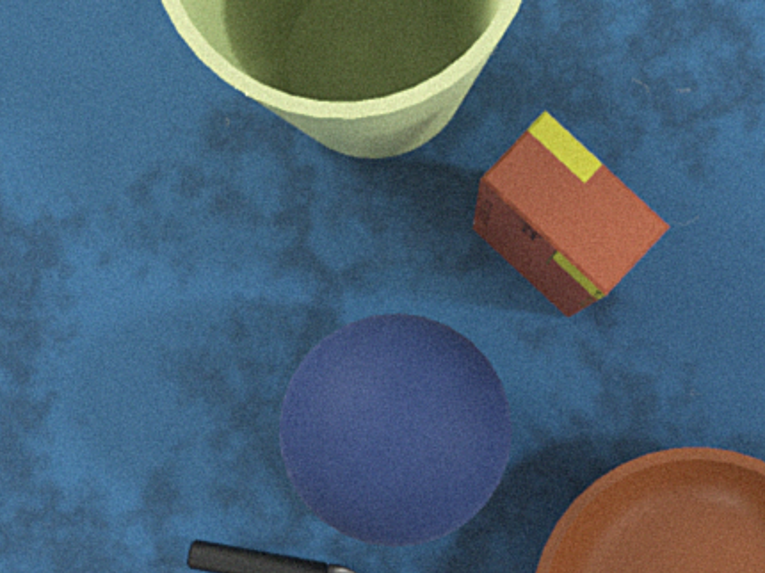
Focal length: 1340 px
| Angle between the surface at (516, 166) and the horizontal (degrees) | 0 |
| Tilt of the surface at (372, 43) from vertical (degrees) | 90 |
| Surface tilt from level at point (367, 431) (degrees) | 9 |
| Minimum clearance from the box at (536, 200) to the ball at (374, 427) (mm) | 23 |
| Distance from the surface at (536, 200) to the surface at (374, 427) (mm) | 66 |
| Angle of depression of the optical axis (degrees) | 85 |
